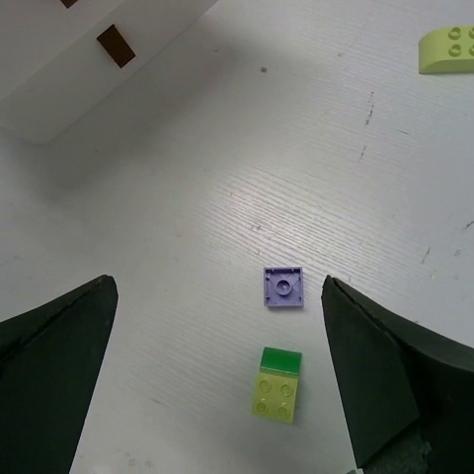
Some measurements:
Should the robot shift its gripper right or left to make more space between the gripper and the pale yellow-green lego located at <450, 48>? Left.
With the dark green lego located at <276, 359> as reference, answer right or left: where is the pale yellow-green lego located at <450, 48> in the image? Right.
Given the location of the dark green lego located at <276, 359>, what camera-frame translation (left/right, up/down, forward/back) would bring the purple lego located at <281, 281> to it? Answer in inches. Left: 0.2 inches / down: 2.5 inches / back: 0.3 inches.
